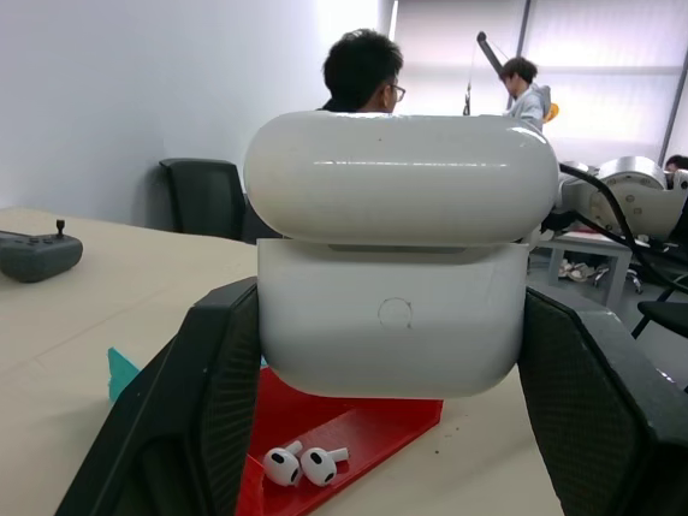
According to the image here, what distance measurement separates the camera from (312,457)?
227 millimetres

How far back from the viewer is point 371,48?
3.426ft

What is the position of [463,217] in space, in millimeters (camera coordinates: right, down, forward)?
(19, -7, 77)

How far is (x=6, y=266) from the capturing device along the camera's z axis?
1.619ft

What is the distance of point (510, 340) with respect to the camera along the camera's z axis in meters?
0.085

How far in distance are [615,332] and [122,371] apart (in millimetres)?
259

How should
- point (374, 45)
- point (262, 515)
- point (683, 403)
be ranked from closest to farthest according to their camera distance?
point (683, 403) → point (262, 515) → point (374, 45)

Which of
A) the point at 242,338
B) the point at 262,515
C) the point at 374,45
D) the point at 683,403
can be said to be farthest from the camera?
the point at 374,45

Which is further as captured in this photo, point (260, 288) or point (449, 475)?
point (449, 475)

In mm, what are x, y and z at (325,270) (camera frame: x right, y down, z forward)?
(-3, 2, 86)

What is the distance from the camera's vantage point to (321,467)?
22.3 centimetres

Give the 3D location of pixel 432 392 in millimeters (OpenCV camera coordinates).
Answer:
(16, 25, 87)

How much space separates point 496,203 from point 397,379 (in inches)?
1.41

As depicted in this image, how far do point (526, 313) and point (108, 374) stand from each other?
0.320 metres

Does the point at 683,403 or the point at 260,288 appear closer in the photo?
the point at 683,403

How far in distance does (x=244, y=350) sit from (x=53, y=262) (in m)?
0.523

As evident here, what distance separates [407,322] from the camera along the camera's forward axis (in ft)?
0.276

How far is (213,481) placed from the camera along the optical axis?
65mm

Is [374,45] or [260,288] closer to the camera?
[260,288]

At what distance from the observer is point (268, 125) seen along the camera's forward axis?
8.4cm

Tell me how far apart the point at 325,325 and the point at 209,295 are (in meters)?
0.022

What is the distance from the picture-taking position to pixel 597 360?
0.215 feet

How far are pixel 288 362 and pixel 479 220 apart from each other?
44mm
